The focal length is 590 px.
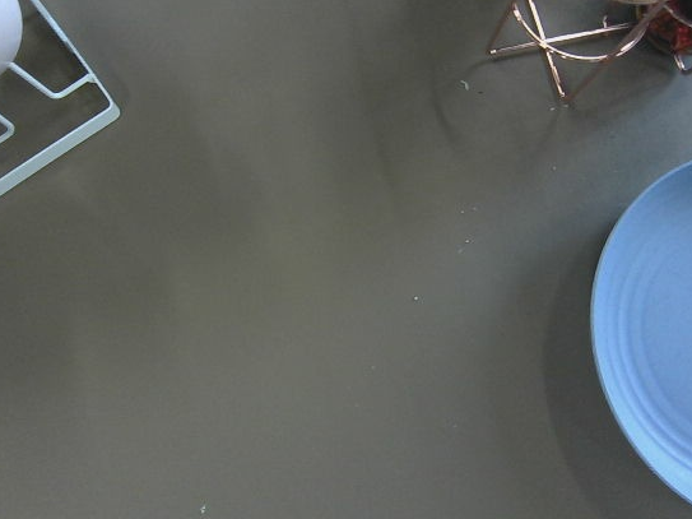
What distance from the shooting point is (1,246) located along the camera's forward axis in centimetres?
36.1

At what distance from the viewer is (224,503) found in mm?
343

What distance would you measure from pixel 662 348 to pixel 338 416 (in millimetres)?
205

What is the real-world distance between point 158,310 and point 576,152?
0.939 feet

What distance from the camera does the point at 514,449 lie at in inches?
14.03

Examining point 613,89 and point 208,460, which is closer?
point 208,460

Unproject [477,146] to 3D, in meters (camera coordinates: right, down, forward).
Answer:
(0.086, -0.075, 0.387)

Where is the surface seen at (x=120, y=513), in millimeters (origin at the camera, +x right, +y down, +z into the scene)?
(-127, 143, 339)

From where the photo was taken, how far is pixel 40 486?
13.37 inches

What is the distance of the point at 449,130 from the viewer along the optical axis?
0.388 metres

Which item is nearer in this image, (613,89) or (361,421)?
(361,421)

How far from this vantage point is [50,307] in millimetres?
357

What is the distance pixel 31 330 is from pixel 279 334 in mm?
146

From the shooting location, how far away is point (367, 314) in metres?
0.365

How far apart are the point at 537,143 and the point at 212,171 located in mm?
213

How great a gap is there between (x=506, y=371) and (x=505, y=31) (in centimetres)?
22.9

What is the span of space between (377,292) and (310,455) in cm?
10.4

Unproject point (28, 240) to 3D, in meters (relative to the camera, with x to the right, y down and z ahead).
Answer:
(-0.193, -0.012, 0.363)

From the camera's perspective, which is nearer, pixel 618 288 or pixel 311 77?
pixel 618 288

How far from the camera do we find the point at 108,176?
0.372 meters

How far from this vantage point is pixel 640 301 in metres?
0.370
